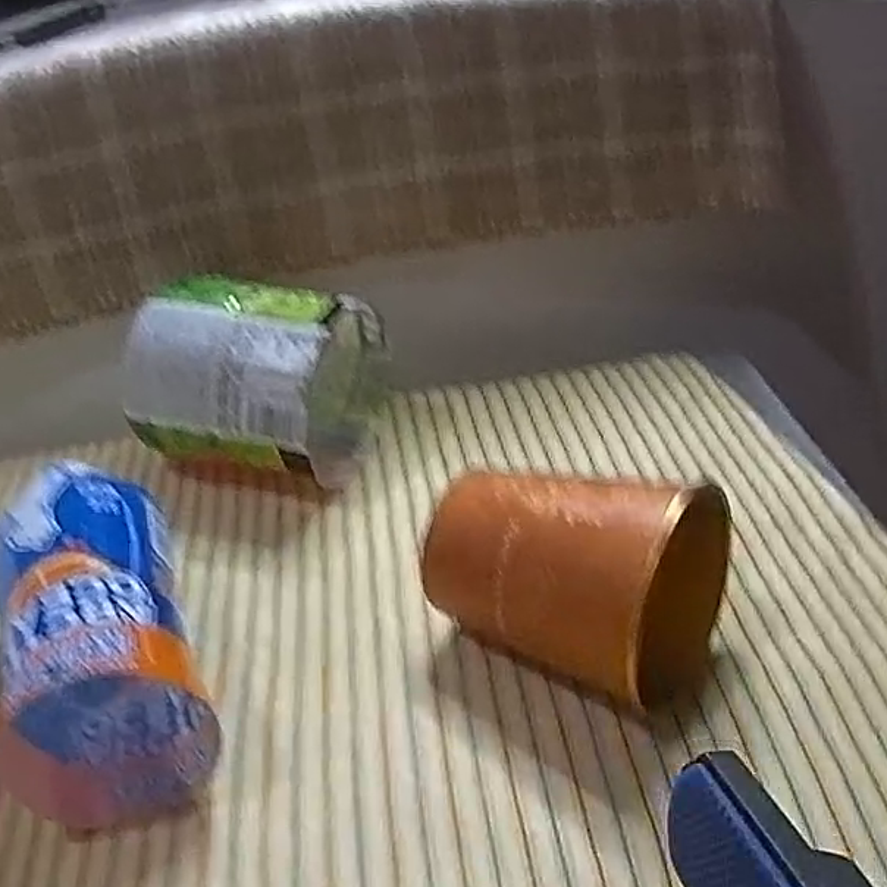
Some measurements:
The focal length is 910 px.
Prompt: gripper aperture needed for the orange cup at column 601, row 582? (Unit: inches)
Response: ~2.3 inches

